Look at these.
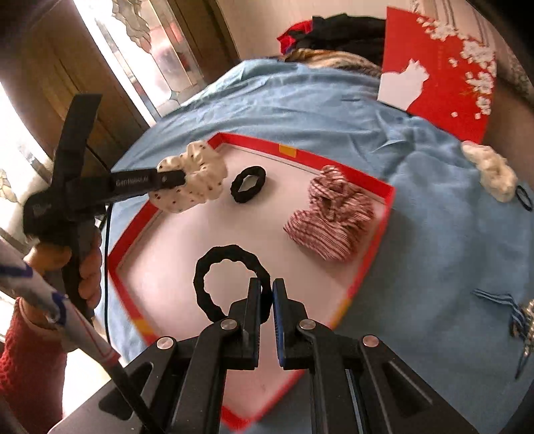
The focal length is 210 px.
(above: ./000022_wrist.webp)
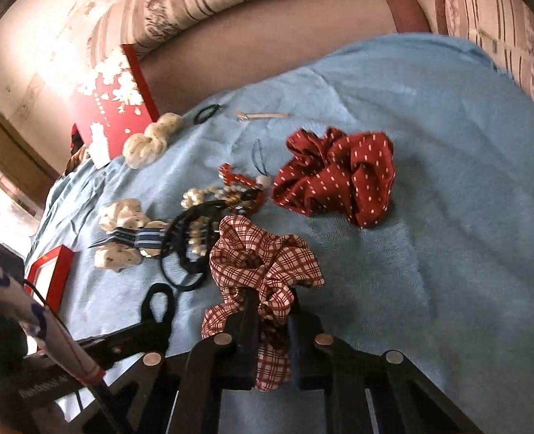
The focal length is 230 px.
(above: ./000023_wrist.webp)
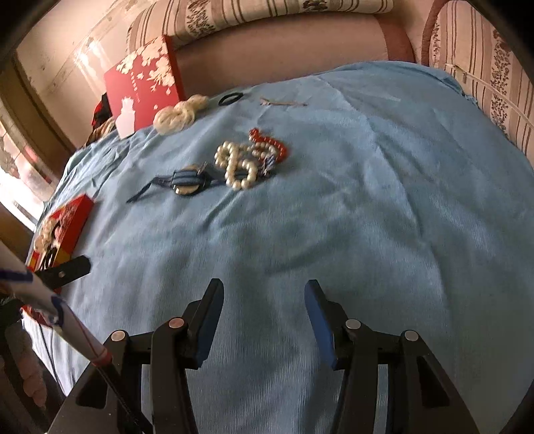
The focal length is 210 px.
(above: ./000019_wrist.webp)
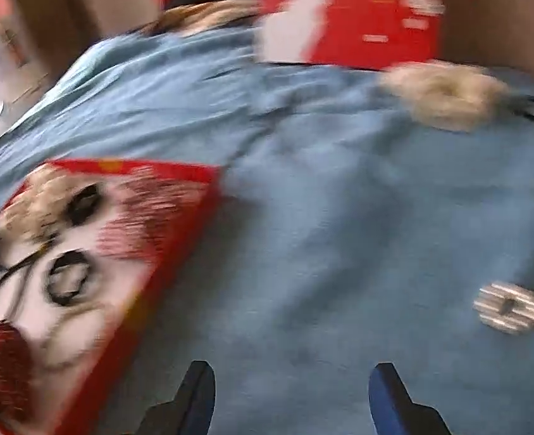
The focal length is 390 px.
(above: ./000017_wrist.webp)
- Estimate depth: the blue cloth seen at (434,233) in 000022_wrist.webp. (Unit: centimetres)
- About 16.3 cm from the camera.
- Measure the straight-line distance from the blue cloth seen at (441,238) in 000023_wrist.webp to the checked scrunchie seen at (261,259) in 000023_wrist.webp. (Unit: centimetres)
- Around 11.4 cm.
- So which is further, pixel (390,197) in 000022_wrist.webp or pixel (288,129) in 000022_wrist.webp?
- It's pixel (288,129) in 000022_wrist.webp.
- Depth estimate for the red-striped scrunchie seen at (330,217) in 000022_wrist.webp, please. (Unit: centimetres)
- Around 17.3 cm.
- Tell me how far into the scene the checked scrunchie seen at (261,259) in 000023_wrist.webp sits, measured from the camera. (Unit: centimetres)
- Around 12.0 cm.
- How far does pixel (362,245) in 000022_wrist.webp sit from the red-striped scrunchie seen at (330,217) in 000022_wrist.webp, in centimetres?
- Around 4.2 cm.
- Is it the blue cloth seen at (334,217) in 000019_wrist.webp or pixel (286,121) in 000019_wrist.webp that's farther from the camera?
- Pixel (286,121) in 000019_wrist.webp is further.
